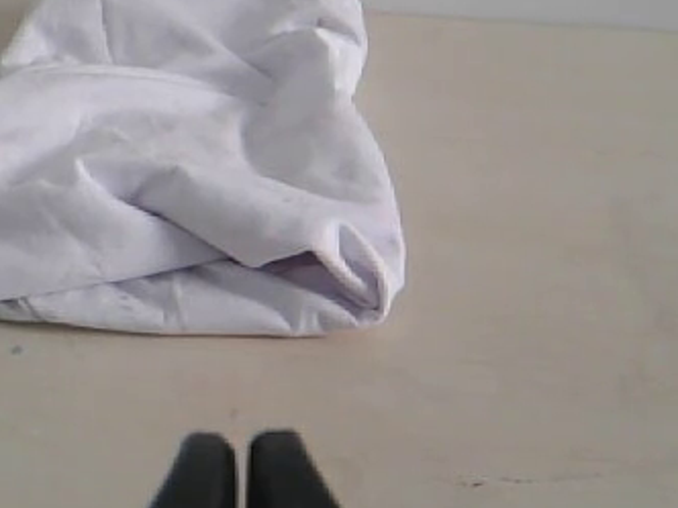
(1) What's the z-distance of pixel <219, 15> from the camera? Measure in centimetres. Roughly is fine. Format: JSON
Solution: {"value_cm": 57}
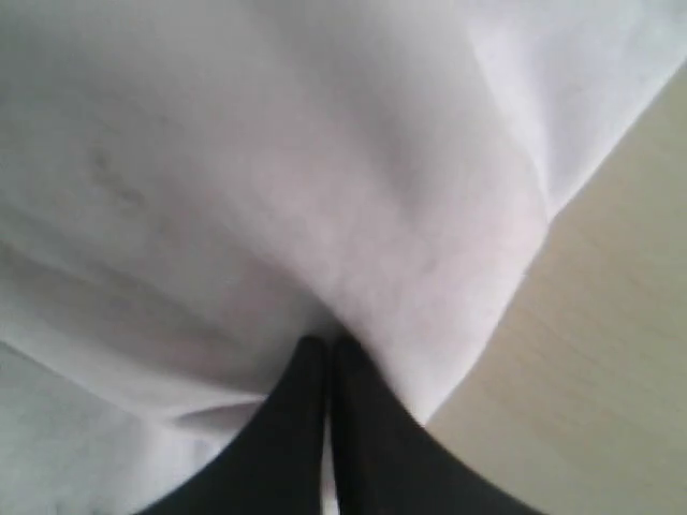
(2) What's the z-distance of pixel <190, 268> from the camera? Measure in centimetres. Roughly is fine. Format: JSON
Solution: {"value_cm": 12}
